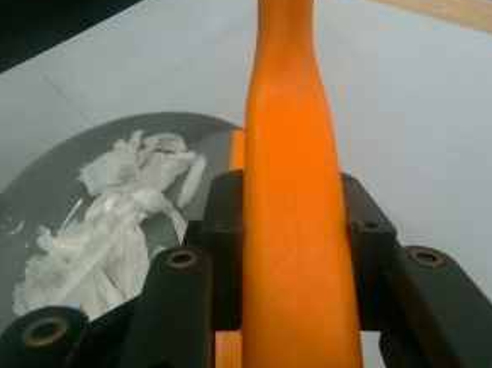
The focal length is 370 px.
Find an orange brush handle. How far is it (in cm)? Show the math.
Location: (294, 206)
Edges: (243, 182), (339, 178)
Size in the image = √((339 - 243)² + (182 - 178)²) = 96 px
Actual size ≈ 2.3 cm
Distance = focal length × actual size / size in the image = 370 × 2.3 / 96 = 8.9 cm
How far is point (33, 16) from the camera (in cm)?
78.2
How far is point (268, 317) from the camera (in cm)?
7.2
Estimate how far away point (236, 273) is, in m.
0.080
